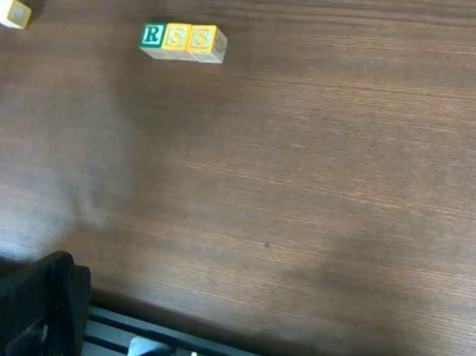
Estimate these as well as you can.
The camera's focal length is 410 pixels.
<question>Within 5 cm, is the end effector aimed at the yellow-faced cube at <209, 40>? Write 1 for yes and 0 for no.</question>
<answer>0</answer>
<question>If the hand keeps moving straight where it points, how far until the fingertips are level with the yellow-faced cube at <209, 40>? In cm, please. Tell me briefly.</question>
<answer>About 36 cm, forward only.</answer>
